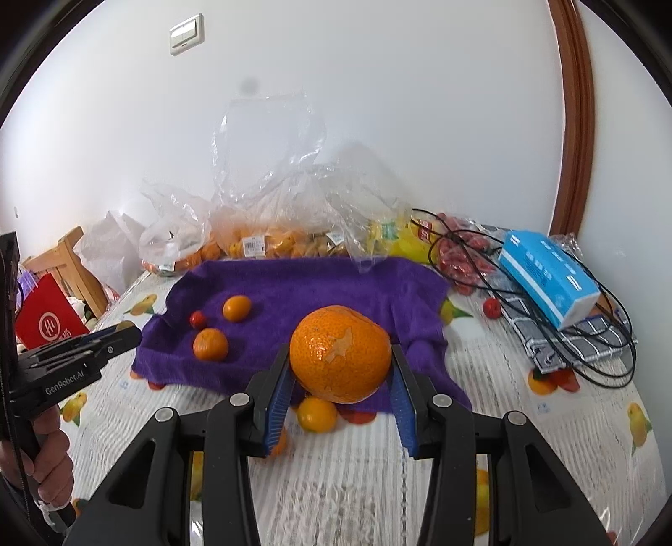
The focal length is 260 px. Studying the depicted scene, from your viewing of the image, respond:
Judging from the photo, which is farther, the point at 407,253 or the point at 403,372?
the point at 407,253

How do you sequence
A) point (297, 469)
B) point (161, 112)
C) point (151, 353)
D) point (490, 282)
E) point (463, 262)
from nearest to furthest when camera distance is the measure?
point (297, 469), point (151, 353), point (490, 282), point (463, 262), point (161, 112)

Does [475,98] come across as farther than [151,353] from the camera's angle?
Yes

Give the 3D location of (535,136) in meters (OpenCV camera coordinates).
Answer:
(0.402, -0.309, 0.352)

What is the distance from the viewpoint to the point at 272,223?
0.414 meters

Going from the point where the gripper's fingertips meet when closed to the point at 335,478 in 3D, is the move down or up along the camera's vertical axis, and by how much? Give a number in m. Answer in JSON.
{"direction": "down", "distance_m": 0.120}

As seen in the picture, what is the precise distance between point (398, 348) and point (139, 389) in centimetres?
32.2

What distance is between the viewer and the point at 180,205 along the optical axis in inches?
13.65

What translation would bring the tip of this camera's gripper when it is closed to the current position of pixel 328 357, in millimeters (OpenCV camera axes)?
(-6, -9, -32)

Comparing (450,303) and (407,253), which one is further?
(407,253)

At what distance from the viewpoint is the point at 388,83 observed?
0.353 meters

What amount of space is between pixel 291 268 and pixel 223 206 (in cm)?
14.8

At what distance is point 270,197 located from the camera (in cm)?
37.0

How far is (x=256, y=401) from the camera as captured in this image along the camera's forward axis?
7.6cm

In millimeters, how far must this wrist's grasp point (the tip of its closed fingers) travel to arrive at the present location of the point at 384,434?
122

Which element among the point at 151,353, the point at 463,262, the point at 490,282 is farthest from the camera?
the point at 463,262

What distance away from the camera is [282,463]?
0.179 meters

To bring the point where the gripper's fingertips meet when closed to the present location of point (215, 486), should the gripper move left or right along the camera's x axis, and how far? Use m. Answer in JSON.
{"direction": "left", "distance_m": 0.030}

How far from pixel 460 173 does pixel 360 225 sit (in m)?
0.241

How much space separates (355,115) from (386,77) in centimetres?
9.7

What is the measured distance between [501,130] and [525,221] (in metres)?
0.216

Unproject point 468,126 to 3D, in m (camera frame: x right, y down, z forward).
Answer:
(0.241, -0.302, 0.379)

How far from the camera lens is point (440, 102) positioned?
36.1 centimetres

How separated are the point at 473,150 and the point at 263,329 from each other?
1.601 feet

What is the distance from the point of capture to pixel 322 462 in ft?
0.588

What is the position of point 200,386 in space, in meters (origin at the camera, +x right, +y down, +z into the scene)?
(-0.155, 0.111, 0.238)

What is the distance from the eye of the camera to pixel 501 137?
37.6 centimetres
